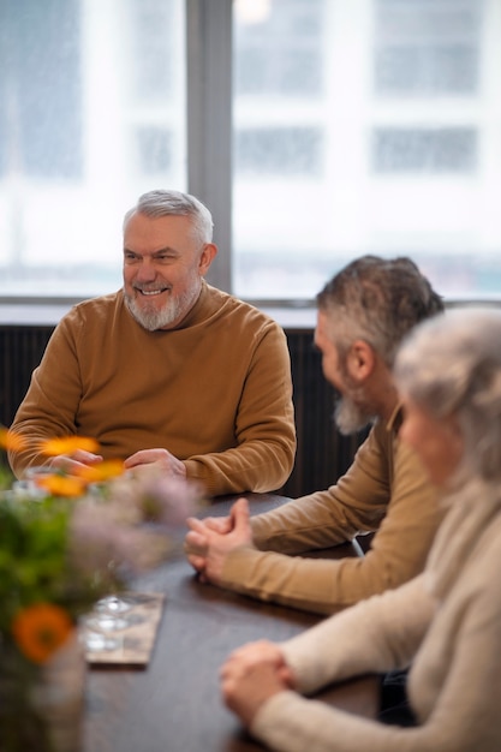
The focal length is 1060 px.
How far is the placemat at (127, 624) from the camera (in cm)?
157.3
